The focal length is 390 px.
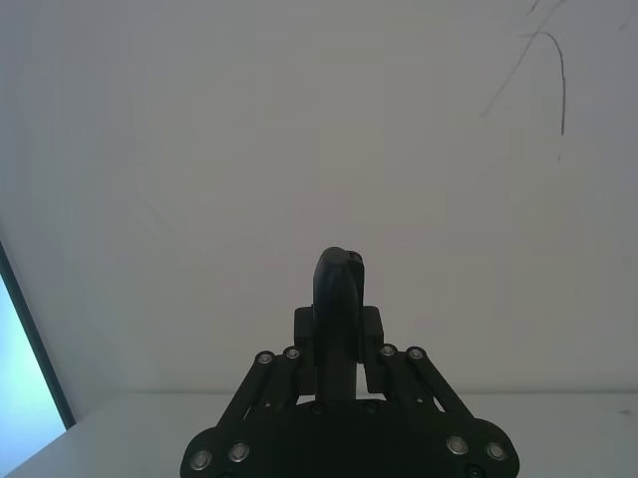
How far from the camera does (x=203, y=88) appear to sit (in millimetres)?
458

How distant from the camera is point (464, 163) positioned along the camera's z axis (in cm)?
44.0

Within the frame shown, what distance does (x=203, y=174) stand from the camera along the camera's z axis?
0.506 metres

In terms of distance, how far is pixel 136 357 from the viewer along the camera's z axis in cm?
63.5

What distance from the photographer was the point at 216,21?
1.405 feet

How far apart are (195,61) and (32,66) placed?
0.222 m

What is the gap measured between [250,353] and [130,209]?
270mm

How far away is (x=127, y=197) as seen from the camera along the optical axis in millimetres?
540

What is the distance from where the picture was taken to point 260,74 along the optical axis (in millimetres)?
441

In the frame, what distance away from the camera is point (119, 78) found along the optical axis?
0.471 metres

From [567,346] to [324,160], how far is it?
38.2 cm

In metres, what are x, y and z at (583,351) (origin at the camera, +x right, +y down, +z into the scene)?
(0.328, 0.140, 0.485)

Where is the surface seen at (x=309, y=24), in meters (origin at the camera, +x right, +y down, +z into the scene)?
(-0.012, -0.228, 0.412)

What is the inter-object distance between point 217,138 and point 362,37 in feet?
0.676

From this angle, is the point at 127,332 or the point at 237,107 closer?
the point at 237,107

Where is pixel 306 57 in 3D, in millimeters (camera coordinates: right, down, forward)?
(-16, -198, 425)

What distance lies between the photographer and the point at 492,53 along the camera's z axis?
0.393m

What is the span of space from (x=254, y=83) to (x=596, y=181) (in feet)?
1.283

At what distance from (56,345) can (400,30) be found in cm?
71.6

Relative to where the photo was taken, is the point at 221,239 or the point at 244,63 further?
the point at 221,239
